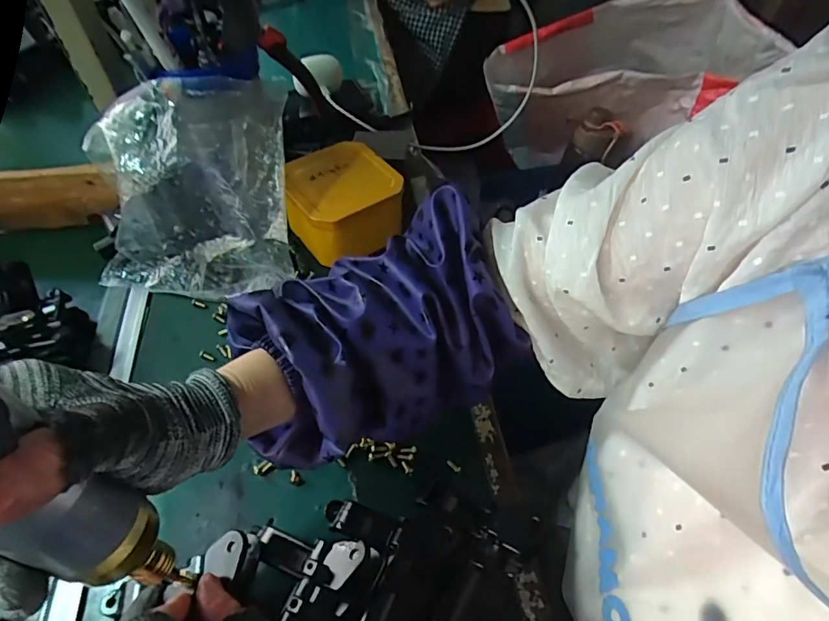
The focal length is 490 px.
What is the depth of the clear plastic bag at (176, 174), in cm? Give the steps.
Edge pixels: (191, 77), (191, 298)
Physical size ~ 19.1 cm
Apparent size = 298 - 77 = 221 px
Distance from the camera = focal length * physical size / apparent size = 490 * 19.1 / 221 = 42.3 cm
